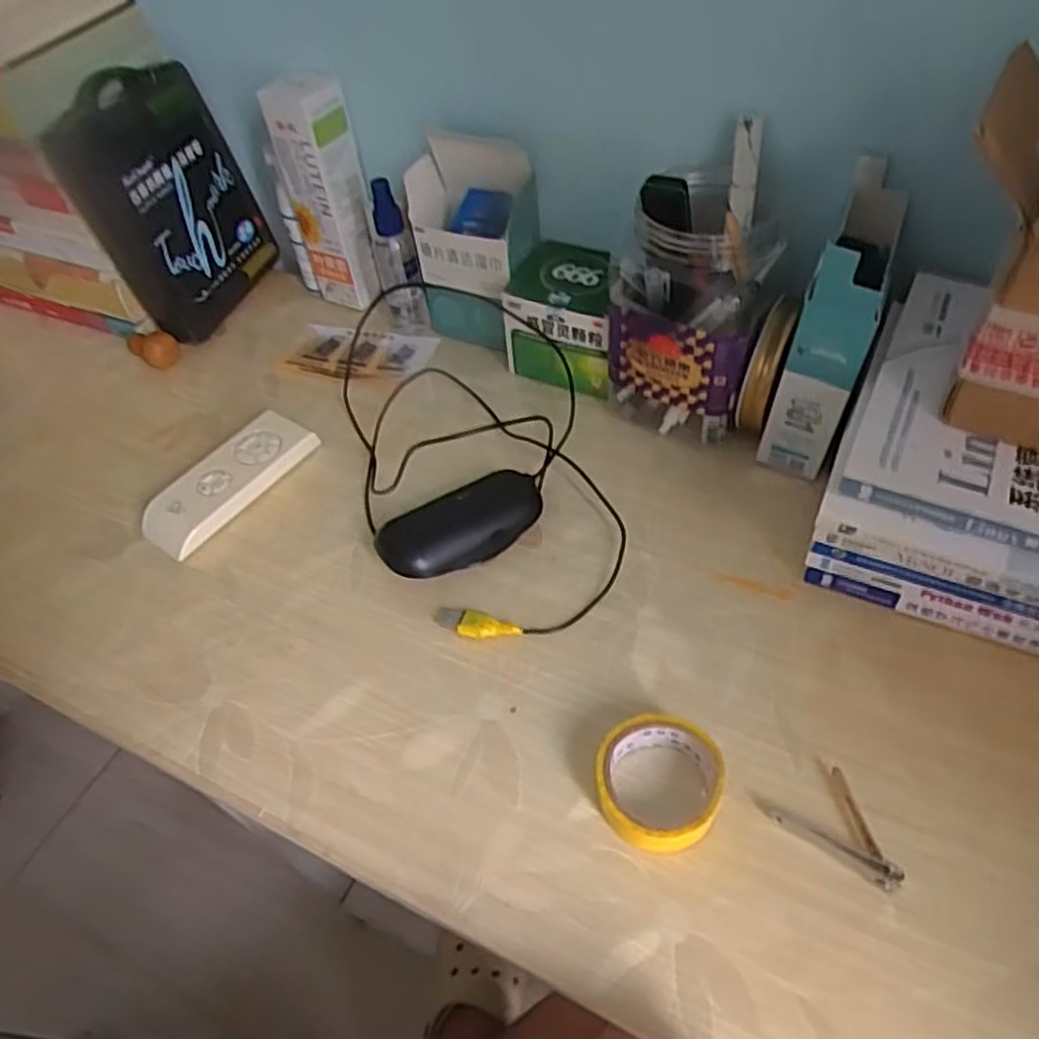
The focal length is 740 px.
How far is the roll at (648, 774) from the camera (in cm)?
36.5
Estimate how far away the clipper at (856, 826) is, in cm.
35.0
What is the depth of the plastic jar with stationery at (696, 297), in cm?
48.4
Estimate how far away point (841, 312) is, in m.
0.45
